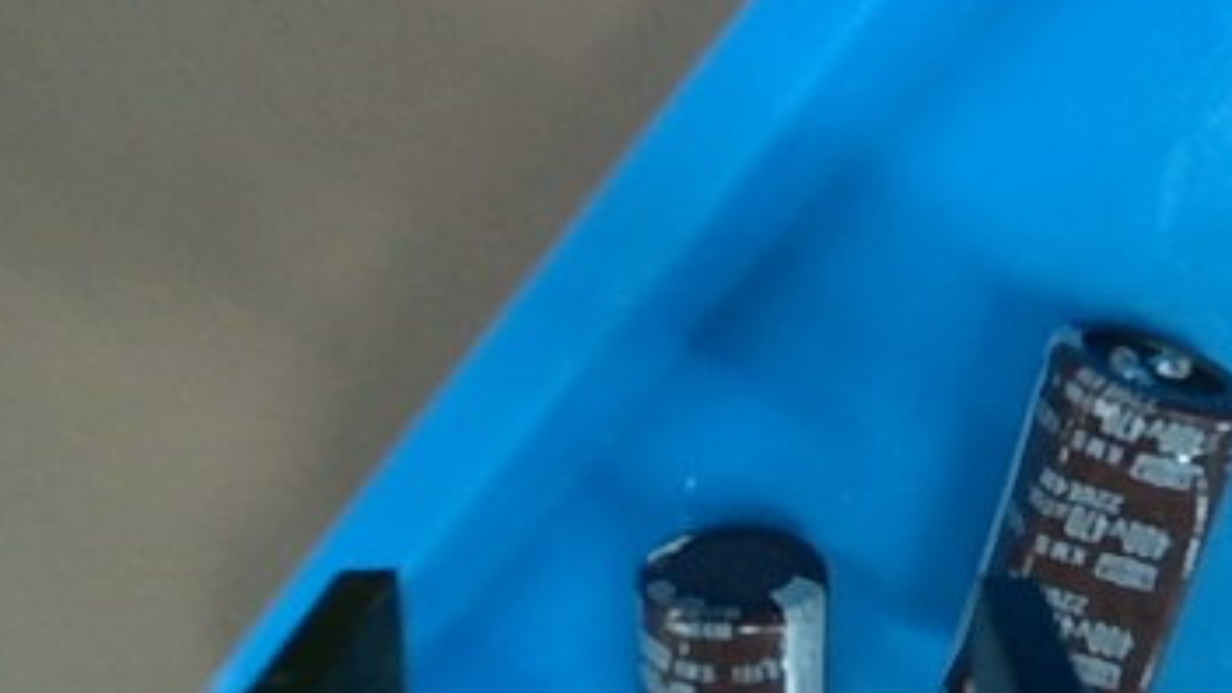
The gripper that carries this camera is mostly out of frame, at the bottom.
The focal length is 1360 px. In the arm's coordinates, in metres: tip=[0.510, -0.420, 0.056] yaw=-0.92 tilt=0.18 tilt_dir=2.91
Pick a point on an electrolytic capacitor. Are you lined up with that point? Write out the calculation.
Electrolytic capacitor: at (733, 603)
Spot straight below the gripper: (756, 475)
Error right in the image ≈ -0.001 m
Error up in the image ≈ -0.011 m
Image right, in the arm's axes = (cos(yaw), sin(yaw)) = (cos(-0.92), sin(-0.92)) = (0.606, -0.796)
Image up, in the arm's axes = (-sin(yaw), cos(yaw)) = (0.796, 0.606)
Move = error right × image right + error up × image up = -0.001 × (0.606, -0.796) + (-0.011) × (0.796, 0.606) = (-0.009, -0.006) m
Target = tip + move = (0.510, -0.420) + (-0.009, -0.006) = (0.501, -0.426) m
Length of the move = √((-0.009)² + (-0.006)²) = 0.011 m
Lined up (within 0.02 m)? 0.011 < 0.02, so yes
